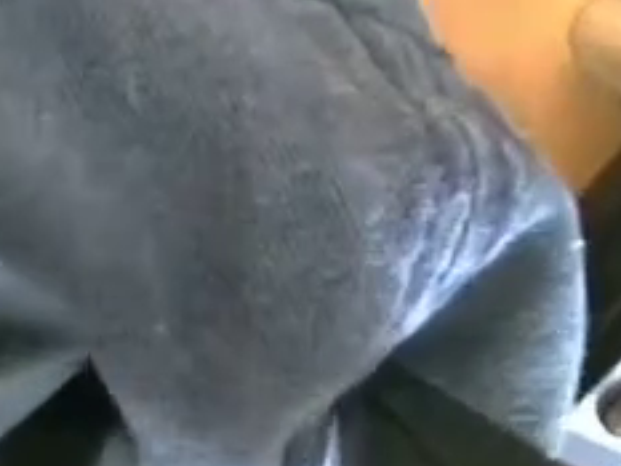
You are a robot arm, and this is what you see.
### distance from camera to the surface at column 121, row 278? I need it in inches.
Approximately 3.7 in

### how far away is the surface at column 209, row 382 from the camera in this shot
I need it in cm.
Approximately 9.3 cm

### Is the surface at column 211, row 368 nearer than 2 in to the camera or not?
Nope

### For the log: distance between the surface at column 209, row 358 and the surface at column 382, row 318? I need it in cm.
Approximately 1.9 cm

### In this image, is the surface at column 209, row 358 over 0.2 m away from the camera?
Nope

